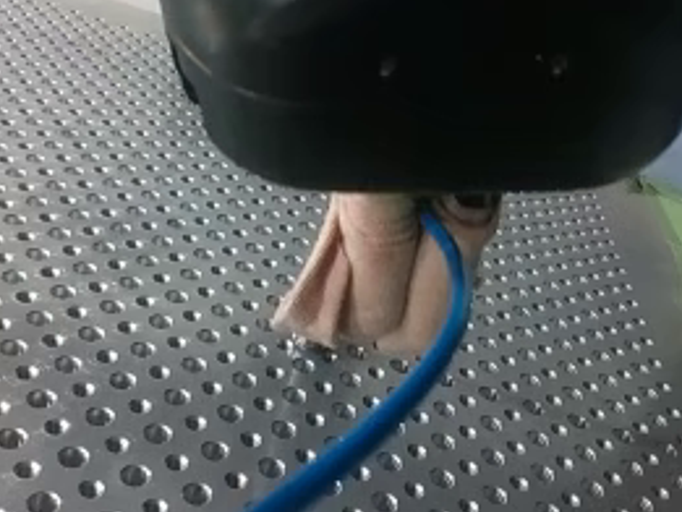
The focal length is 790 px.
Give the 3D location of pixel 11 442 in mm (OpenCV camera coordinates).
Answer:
(-103, 59, 252)

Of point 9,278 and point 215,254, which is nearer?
point 9,278

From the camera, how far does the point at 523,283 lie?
436 mm

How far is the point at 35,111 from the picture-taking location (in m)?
0.457

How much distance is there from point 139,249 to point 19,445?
0.127 m

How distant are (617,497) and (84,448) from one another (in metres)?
0.196

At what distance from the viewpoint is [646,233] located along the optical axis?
556mm

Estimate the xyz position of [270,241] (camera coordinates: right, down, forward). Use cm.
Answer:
(-3.6, -0.7, 40.0)

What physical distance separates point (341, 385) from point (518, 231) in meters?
0.223

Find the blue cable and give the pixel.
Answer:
(369, 432)

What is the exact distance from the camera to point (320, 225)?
1.411 ft

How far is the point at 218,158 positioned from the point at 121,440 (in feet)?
0.780

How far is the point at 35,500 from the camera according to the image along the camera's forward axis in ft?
0.766

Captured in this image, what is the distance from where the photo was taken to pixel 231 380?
30.1cm

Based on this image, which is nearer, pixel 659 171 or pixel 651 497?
pixel 651 497

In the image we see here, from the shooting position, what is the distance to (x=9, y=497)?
231 millimetres

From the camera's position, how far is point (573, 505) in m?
0.297

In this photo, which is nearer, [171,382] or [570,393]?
[171,382]
